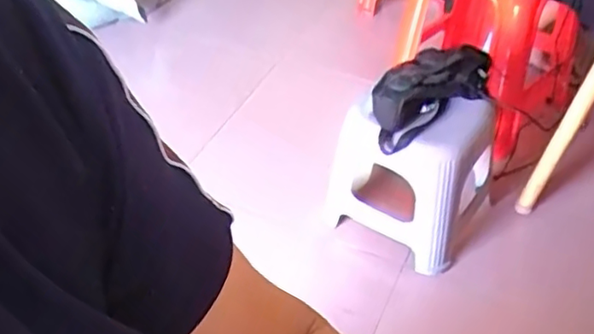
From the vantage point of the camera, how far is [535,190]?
1.44 metres

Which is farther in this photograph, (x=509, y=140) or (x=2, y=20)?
(x=509, y=140)

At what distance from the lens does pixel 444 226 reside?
1289mm

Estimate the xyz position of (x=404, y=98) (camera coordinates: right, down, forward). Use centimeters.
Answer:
(20.3, -12.9, 116.4)

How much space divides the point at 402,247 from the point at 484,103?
1.142ft

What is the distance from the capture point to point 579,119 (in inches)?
51.21

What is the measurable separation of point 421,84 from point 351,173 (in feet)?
0.81

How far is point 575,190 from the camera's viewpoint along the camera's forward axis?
5.256 ft

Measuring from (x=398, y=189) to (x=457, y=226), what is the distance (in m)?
0.21

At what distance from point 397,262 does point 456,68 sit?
0.44 metres

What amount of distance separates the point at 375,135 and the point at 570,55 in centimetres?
72.9

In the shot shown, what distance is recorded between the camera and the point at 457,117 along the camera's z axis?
126.0 cm

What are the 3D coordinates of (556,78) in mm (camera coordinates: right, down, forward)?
(644, -220, 1527)

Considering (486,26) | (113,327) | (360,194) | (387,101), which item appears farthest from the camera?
(486,26)

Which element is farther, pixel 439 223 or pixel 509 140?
pixel 509 140

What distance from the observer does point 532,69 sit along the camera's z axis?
2018mm

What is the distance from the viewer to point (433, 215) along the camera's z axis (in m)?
1.25

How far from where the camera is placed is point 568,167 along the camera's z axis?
5.301 ft

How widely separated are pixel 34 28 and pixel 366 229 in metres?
1.20

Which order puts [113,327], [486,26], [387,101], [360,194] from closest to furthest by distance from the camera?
[113,327] < [387,101] < [360,194] < [486,26]

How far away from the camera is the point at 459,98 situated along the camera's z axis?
125.2 centimetres

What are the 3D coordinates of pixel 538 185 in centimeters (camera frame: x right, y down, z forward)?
(56.2, 4.4, 143.4)

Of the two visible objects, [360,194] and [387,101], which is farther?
[360,194]
